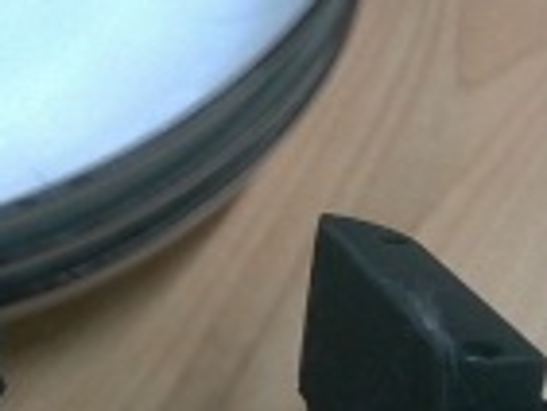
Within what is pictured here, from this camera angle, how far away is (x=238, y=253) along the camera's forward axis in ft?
0.517

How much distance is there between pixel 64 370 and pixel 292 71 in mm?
62

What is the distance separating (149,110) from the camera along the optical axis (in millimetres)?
163

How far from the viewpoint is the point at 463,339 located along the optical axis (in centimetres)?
7.8

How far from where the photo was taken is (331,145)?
0.174m

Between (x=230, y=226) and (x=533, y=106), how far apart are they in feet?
0.217

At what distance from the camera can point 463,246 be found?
6.40 inches

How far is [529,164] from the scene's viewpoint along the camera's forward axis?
174 millimetres

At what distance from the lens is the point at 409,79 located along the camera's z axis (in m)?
0.186

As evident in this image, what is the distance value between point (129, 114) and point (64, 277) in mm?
56

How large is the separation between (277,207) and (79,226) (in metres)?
0.059

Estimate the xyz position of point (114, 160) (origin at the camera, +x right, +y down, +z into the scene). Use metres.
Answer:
(-0.021, -0.006, 0.109)

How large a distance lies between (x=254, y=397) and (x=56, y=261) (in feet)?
0.150

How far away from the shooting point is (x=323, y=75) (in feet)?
0.458

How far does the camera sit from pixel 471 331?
8.0 cm

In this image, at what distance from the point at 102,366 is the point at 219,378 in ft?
0.065

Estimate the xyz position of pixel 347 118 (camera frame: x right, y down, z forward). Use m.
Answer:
(0.013, -0.017, 0.179)

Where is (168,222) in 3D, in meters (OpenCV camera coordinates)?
(-0.016, 0.003, 0.124)
